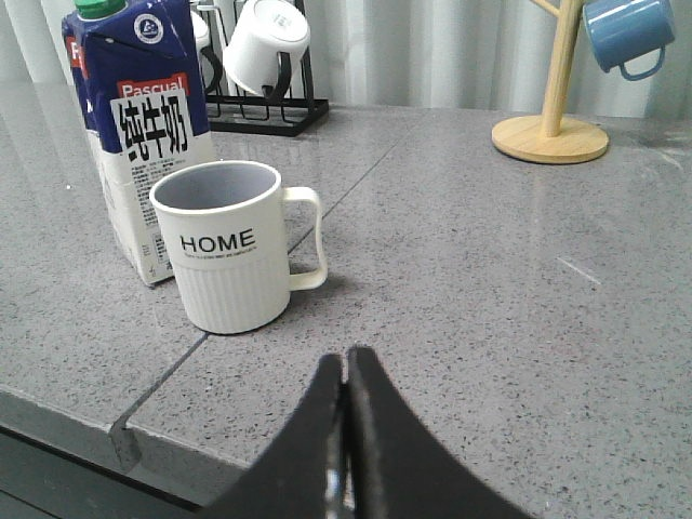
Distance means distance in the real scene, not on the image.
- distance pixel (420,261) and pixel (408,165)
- ~20.0 cm.
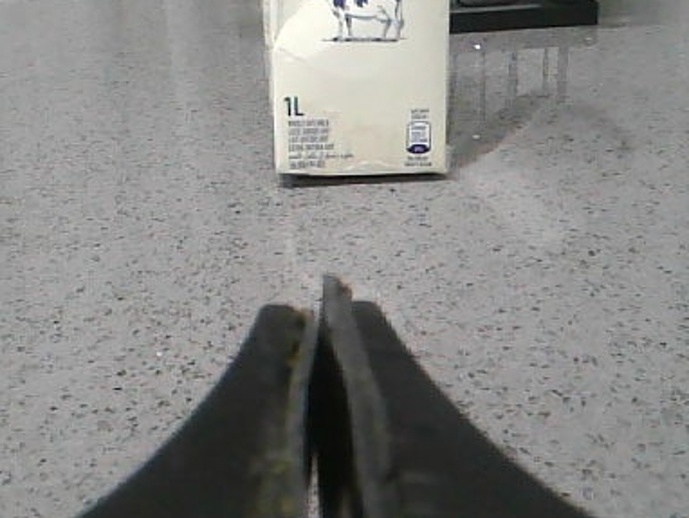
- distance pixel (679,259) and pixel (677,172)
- ~7.8 cm.
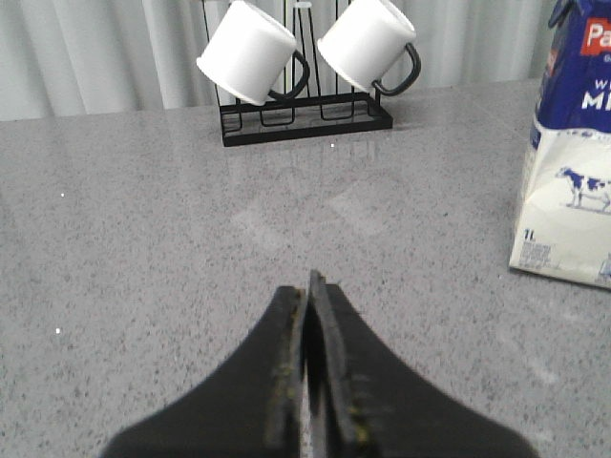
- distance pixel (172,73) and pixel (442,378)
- ~62.0 cm.
